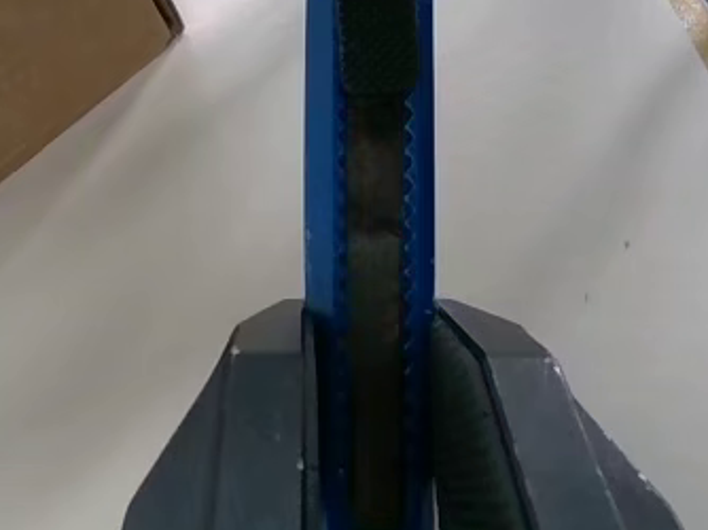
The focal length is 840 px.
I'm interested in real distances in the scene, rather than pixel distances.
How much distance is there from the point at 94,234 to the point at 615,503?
12.8cm

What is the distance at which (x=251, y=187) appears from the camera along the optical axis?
159mm

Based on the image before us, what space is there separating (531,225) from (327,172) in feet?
0.17

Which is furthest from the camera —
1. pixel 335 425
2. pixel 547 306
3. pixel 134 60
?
pixel 134 60

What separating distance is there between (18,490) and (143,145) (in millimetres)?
77

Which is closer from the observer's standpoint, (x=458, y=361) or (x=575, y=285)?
(x=458, y=361)

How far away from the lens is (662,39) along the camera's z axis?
14.9 centimetres

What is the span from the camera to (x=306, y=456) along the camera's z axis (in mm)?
67

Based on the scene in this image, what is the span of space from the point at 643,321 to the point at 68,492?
9.0cm

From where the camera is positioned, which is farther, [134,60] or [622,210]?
[134,60]

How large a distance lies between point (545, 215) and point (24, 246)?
0.11m

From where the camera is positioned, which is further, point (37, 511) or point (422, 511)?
point (37, 511)

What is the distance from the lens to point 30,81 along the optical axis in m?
0.16

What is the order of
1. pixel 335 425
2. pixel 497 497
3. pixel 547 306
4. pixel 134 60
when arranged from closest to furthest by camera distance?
pixel 497 497, pixel 335 425, pixel 547 306, pixel 134 60

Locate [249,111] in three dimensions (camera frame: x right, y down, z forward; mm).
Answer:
(-22, -32, 174)

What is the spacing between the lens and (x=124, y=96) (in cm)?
18.9

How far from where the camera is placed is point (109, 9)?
16.6 centimetres

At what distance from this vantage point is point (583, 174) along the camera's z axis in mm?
136

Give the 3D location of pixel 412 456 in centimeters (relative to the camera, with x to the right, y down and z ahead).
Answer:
(0.6, 2.1, 9.0)

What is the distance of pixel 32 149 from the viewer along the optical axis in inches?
6.63

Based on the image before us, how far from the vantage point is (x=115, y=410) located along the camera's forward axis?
0.14 metres

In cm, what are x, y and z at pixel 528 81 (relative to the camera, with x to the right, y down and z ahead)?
(3.1, -3.3, 15.3)

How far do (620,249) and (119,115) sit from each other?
11.4 centimetres
